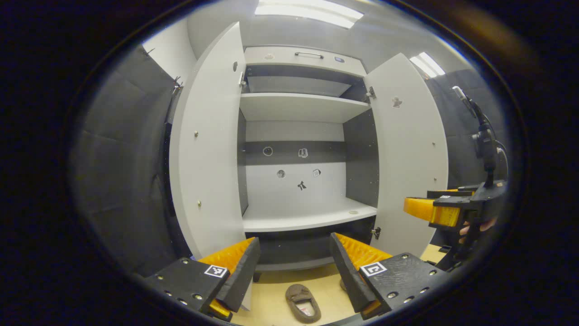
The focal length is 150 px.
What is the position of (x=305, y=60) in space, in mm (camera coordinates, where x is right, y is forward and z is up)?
(54, 404, 446)

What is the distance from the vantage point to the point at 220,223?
210 millimetres

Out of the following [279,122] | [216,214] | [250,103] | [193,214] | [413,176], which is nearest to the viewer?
[193,214]

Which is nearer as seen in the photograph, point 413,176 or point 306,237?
point 413,176

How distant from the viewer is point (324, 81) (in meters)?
0.513

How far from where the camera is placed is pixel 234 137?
338 mm

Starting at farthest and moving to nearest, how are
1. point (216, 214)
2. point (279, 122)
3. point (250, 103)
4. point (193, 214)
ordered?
point (279, 122), point (250, 103), point (216, 214), point (193, 214)

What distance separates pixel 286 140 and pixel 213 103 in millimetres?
436

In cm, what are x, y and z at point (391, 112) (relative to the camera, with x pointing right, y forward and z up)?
(33.7, 36.3, 20.1)

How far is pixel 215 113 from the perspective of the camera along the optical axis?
0.692 ft

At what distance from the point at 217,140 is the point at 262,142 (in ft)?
1.203

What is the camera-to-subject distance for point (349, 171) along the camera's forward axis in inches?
25.05

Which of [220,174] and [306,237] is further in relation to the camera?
[306,237]

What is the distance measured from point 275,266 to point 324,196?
406 mm

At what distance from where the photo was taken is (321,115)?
582mm

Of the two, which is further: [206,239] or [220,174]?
[220,174]

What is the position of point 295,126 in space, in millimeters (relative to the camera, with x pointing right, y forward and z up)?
(22, 635, 202)

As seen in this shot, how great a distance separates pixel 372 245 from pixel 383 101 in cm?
62.7

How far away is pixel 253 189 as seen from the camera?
570 millimetres

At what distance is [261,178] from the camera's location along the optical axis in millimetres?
582

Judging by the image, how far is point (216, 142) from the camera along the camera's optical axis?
0.230 metres

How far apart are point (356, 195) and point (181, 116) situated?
2.137ft

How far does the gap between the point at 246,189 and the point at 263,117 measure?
341mm
